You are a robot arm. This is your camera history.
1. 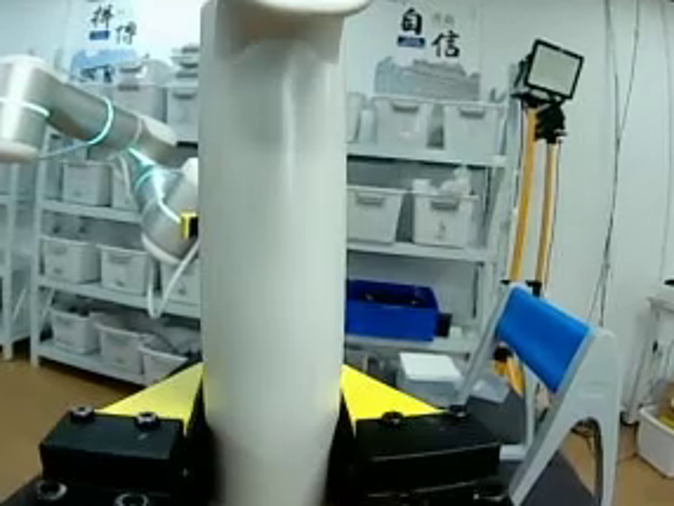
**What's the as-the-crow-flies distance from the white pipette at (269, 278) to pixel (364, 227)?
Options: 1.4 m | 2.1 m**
2.1 m

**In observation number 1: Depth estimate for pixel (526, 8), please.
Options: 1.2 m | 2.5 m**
2.5 m

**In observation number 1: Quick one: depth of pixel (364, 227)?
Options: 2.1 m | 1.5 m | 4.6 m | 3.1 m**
2.1 m

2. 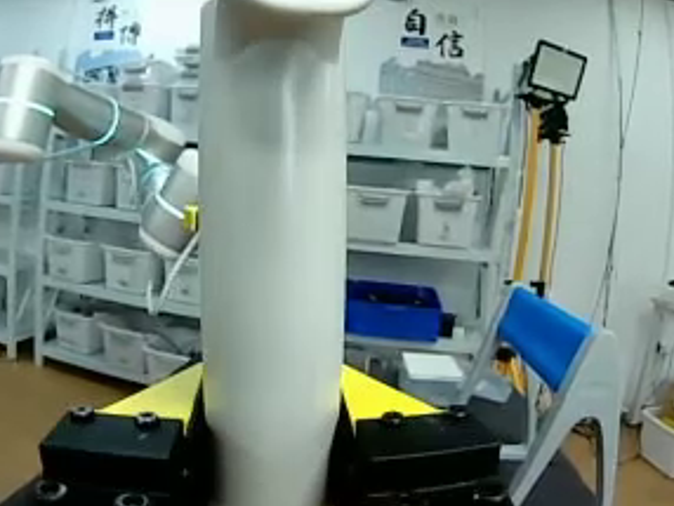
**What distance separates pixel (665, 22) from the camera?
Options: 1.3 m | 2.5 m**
2.5 m

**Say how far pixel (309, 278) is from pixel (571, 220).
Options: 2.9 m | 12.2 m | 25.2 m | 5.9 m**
2.9 m

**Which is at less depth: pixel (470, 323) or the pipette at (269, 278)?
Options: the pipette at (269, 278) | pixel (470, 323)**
the pipette at (269, 278)

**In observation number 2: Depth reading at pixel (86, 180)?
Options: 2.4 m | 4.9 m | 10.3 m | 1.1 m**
2.4 m

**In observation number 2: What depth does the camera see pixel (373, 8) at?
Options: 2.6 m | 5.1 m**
2.6 m

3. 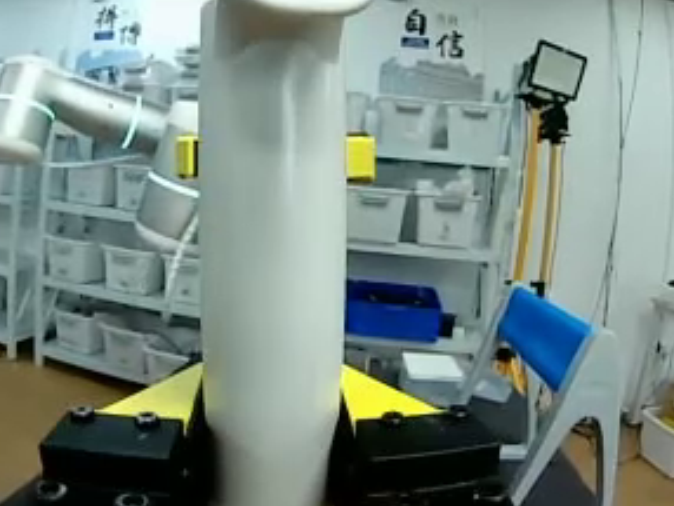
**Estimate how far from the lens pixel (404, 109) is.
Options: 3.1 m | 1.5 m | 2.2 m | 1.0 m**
2.2 m

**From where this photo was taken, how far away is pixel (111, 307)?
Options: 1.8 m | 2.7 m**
2.7 m

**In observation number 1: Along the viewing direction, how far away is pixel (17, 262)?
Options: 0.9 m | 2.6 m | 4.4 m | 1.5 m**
2.6 m

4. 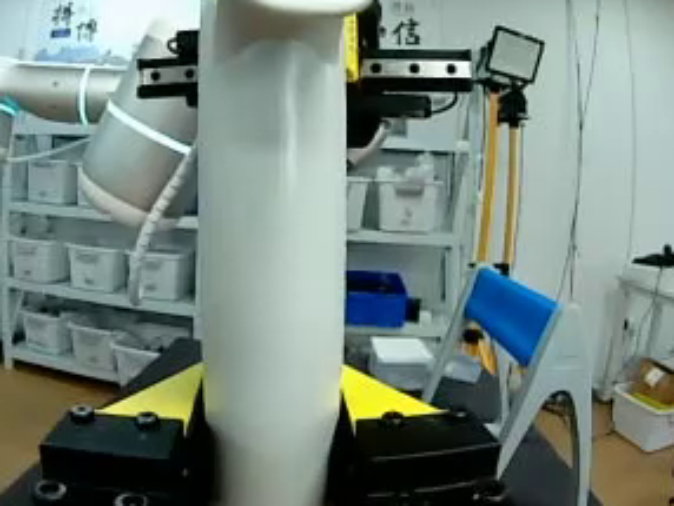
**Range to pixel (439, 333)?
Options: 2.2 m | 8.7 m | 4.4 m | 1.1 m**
2.2 m

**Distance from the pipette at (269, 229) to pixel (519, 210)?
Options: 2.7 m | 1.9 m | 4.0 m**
2.7 m

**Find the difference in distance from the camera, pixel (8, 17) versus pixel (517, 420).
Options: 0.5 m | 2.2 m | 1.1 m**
2.2 m

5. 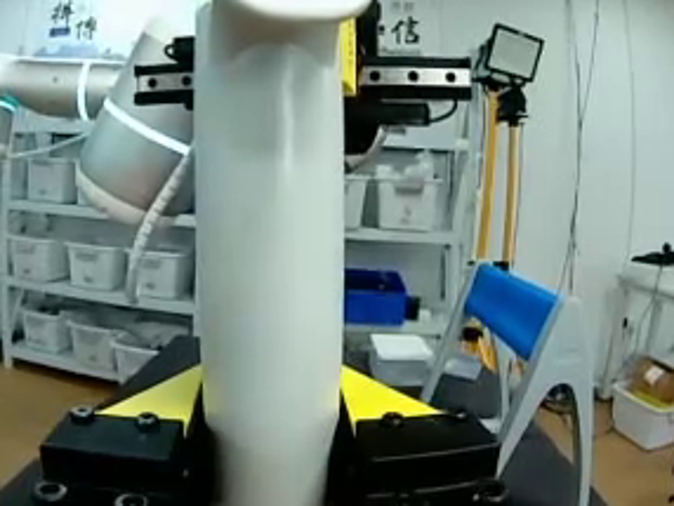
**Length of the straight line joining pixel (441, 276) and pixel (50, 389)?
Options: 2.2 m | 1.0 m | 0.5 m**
2.2 m

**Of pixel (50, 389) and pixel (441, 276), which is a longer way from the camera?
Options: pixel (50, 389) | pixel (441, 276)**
pixel (441, 276)

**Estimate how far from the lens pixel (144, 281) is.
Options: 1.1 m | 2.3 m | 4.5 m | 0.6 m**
2.3 m

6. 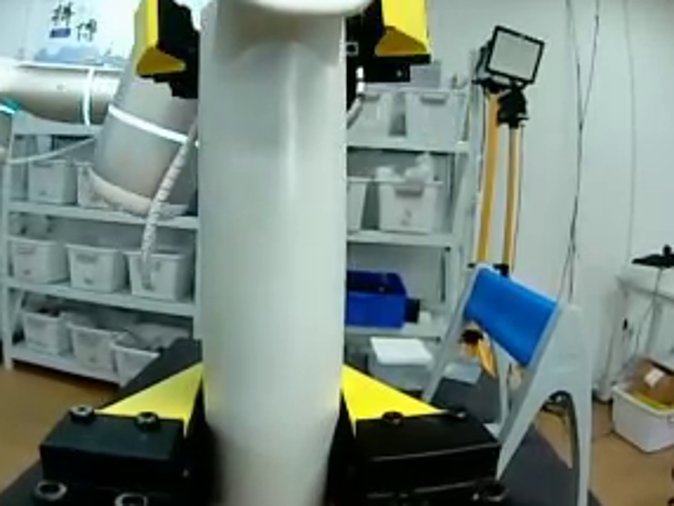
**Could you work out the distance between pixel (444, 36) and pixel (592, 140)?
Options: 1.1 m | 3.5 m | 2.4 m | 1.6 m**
1.1 m

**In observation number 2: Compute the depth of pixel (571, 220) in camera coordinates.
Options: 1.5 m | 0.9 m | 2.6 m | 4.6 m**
2.6 m

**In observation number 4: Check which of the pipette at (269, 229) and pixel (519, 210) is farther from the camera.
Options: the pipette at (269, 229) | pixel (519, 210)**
pixel (519, 210)

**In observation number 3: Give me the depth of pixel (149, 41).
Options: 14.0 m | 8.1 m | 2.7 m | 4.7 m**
2.7 m

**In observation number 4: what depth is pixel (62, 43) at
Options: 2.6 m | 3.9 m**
2.6 m

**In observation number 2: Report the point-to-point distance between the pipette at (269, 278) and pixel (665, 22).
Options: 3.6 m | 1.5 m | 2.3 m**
3.6 m

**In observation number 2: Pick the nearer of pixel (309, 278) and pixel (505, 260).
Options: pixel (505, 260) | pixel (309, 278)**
pixel (309, 278)

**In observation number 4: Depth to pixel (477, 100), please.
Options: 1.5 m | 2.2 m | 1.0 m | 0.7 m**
2.2 m

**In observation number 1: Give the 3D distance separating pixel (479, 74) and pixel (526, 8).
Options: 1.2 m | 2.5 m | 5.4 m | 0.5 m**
0.5 m

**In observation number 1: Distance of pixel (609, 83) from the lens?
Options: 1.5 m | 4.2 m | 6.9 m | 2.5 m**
2.5 m

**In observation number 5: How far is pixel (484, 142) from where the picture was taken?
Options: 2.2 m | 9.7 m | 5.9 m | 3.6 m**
2.2 m

